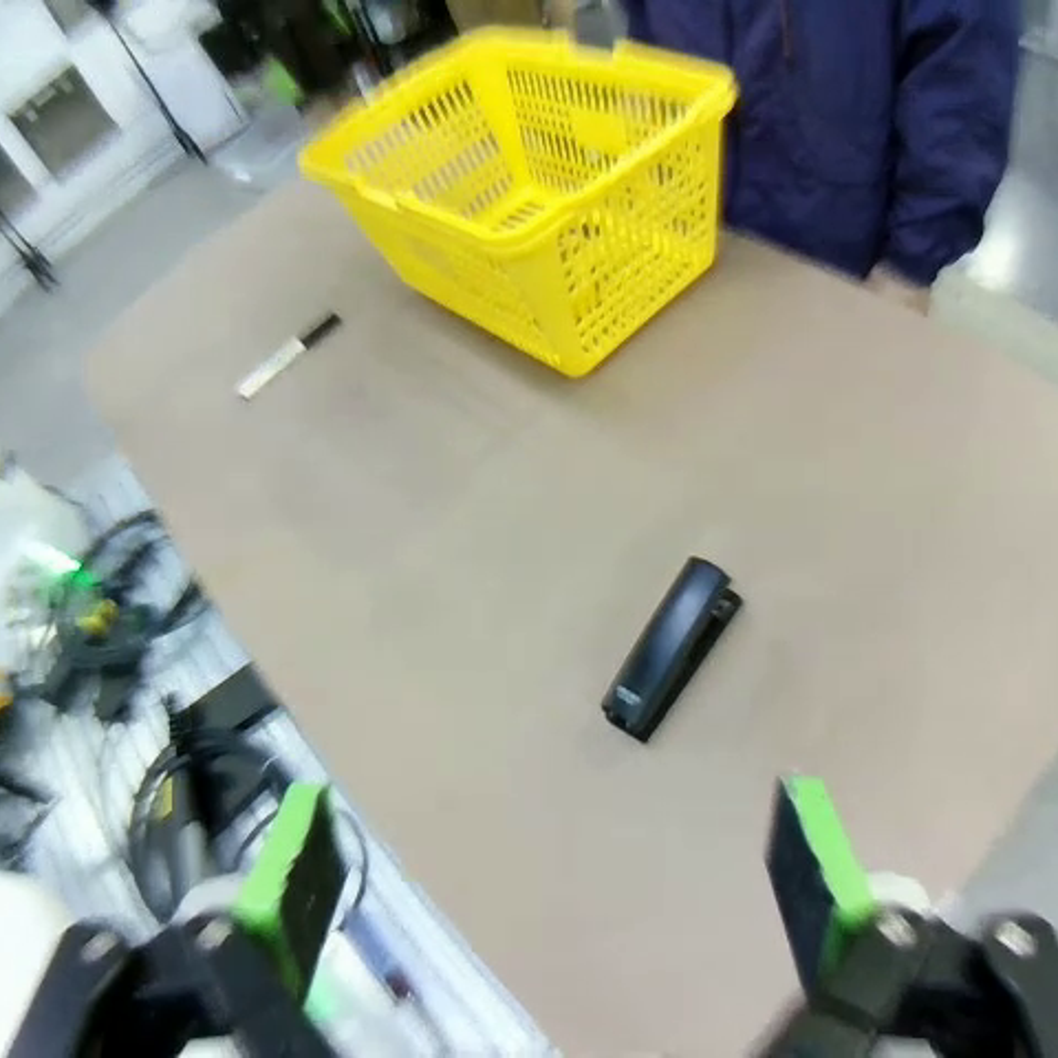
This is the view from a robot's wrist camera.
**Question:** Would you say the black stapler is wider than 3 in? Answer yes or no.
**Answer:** no

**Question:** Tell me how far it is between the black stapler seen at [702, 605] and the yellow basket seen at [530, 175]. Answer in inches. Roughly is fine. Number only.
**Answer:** 23

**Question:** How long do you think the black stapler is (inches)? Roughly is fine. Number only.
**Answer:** 5

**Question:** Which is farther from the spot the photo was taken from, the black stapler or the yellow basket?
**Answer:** yellow basket

